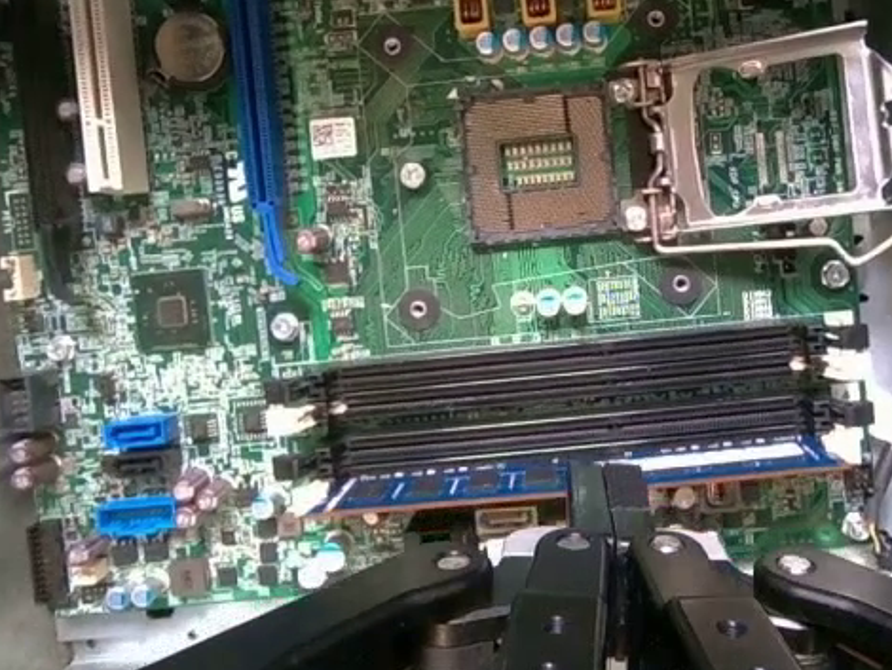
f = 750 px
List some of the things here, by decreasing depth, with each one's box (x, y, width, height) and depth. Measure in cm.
- blue expansion slot: [95, 495, 82, 42], 21.5 cm
- blue expansion slot: [102, 414, 76, 40], 20.9 cm
- black memory slot: [347, 397, 461, 53], 20.8 cm
- blue expansion slot: [328, 437, 517, 74], 20.0 cm
- blue RAM stick: [332, 461, 235, 50], 20.0 cm
- blue RAM stick: [623, 437, 222, 47], 19.1 cm

